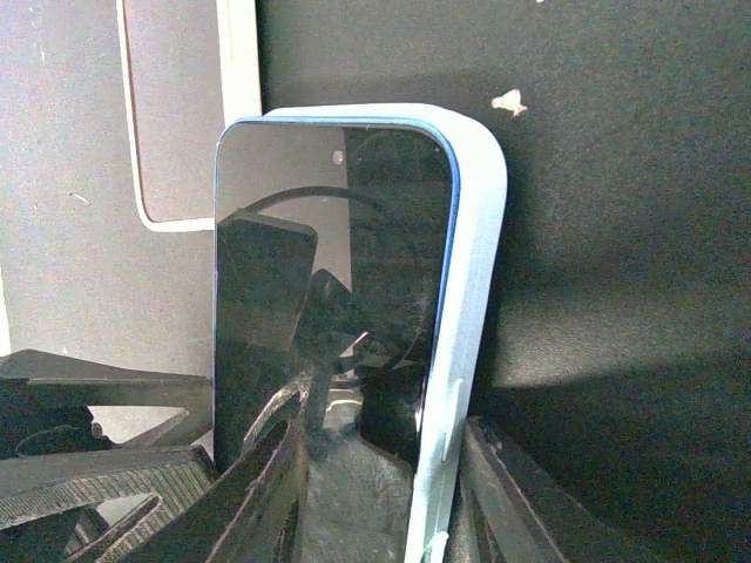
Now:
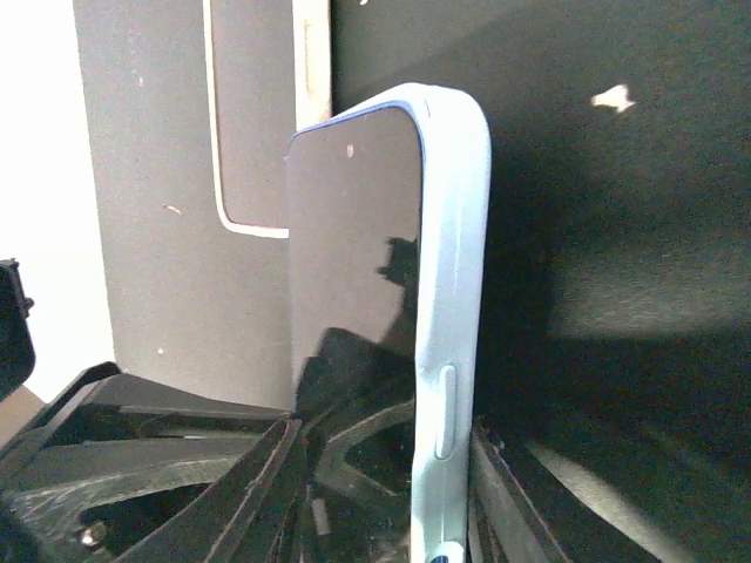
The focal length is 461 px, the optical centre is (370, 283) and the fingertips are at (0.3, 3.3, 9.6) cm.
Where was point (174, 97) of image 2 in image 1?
[82, 77]
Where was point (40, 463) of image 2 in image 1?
out of view
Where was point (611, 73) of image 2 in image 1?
[508, 78]
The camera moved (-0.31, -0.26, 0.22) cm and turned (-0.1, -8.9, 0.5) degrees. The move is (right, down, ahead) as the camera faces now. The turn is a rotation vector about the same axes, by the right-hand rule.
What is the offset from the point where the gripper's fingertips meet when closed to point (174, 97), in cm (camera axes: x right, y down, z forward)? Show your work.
In image 1: (82, 77)
Lens distortion: small
Without the rotation = (82, 77) rotated by (0.1, 8.9, -0.5) degrees = (172, 94)
Disparity in y = 94 - 97 = -3 px, too small to triangulate
Depth ~ 26.7 cm
Right of the camera ~ -11.5 cm
Down from the camera ~ -10.9 cm
Offset = (right, down, depth) - fingertips = (-11.5, -10.9, 26.7) - (0.3, 3.3, 9.6) = (-11.8, -14.2, 17.1) cm
Between the fingers? no
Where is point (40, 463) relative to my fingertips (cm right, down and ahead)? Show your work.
In image 1: out of view, so can't triangulate
Depth ~ 13.5 cm
Right of the camera ~ -9.8 cm
Down from the camera ~ 5.4 cm
Offset = (right, down, depth) - fingertips = (-9.8, 5.4, 13.5) - (0.3, 3.3, 9.6) = (-10.1, 2.1, 3.9) cm
Between the fingers? no
